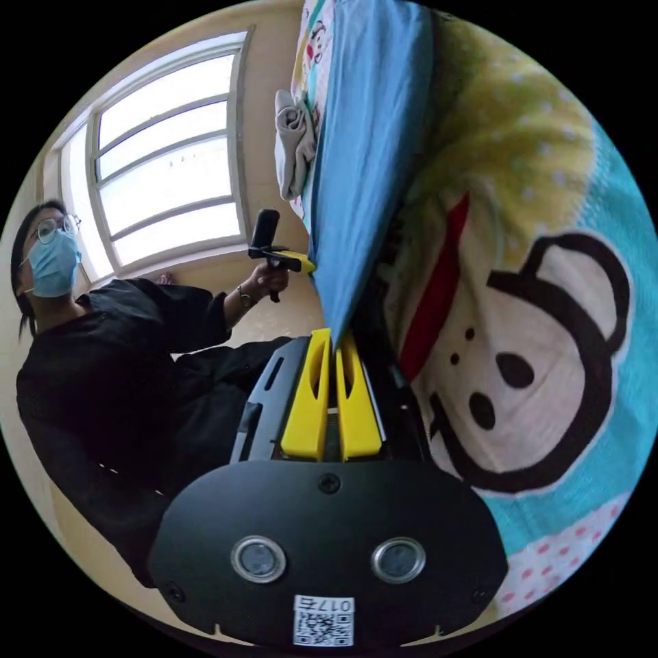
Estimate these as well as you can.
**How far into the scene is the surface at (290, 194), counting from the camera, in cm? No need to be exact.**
49 cm

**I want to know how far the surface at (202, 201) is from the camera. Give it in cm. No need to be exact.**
103 cm

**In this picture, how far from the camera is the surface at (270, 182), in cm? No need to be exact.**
98 cm

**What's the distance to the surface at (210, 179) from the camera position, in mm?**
934 mm

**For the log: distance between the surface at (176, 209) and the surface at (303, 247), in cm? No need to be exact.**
109 cm

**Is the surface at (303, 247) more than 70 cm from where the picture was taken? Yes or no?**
yes

